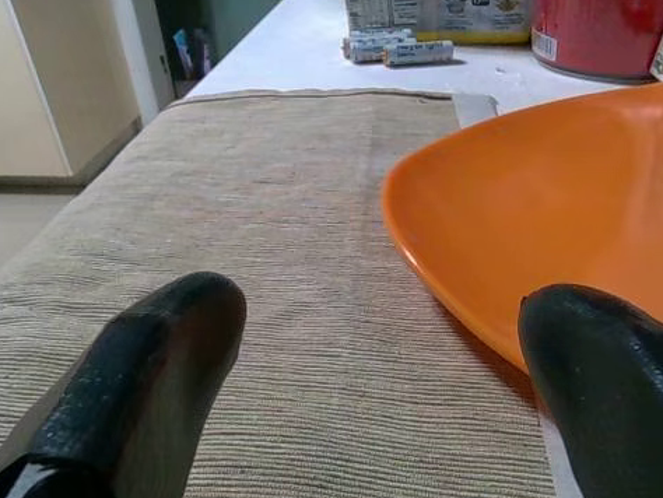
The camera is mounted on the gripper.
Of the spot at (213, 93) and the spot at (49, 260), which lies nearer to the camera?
spot at (49, 260)
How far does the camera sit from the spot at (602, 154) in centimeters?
23.6
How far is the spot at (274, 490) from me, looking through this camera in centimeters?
11.9
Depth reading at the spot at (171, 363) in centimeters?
7.4
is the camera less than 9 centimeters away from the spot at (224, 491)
No
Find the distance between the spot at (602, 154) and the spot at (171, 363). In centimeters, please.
21.9
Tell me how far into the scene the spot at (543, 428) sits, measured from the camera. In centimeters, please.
13.1
